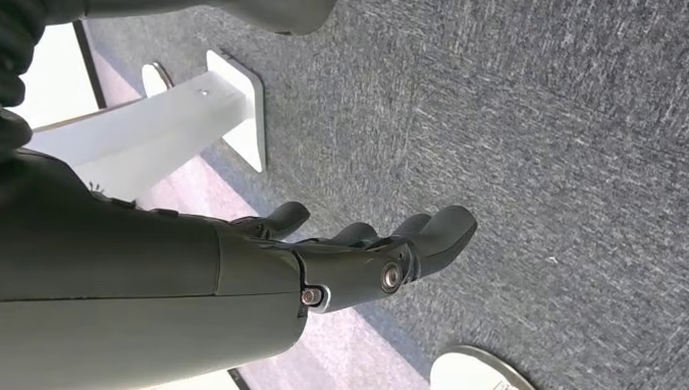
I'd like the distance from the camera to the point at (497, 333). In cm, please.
86.3 centimeters.
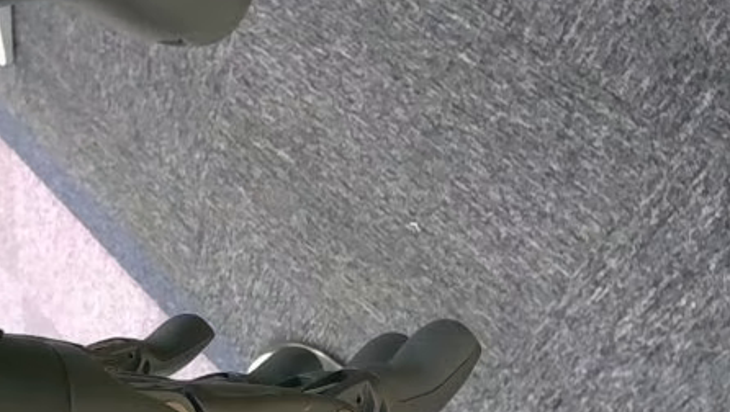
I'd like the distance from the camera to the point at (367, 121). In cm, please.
82.2 centimeters.
